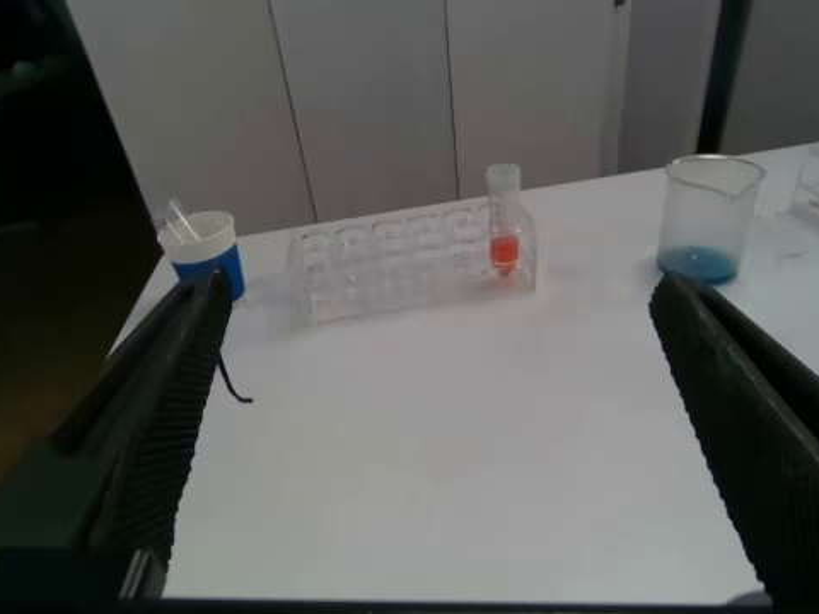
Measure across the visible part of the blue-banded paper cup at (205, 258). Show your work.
True size ~ 6.5 cm
Edge pixels: (172, 264), (238, 253)
Size in pixels = sqrt((238 - 172)**2 + (264 - 253)**2) = 67 px
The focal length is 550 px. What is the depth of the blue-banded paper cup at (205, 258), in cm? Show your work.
Depth = focal length * true size / size in pixels = 550 * 6.5 / 67 = 53.4 cm
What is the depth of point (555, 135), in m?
1.257
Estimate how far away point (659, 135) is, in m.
1.362
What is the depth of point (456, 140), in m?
1.445
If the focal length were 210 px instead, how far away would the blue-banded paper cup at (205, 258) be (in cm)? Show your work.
Depth = focal length * true size / size in pixels = 210 * 6.5 / 67 = 20.4 cm
